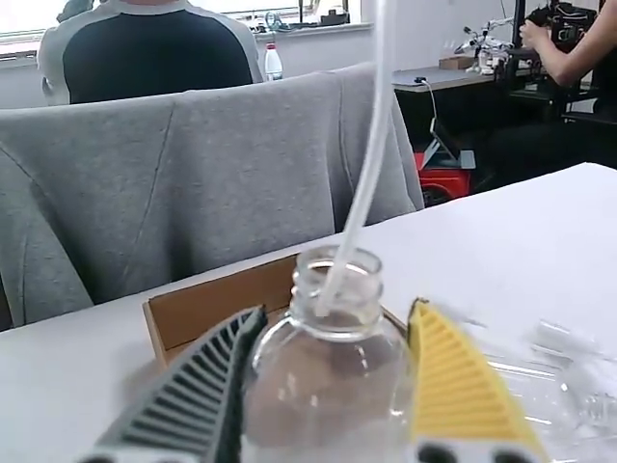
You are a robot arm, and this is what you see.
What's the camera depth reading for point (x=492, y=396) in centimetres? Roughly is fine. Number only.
9
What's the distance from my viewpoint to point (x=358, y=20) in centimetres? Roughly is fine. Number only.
238
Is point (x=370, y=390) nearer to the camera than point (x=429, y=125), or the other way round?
point (x=370, y=390)
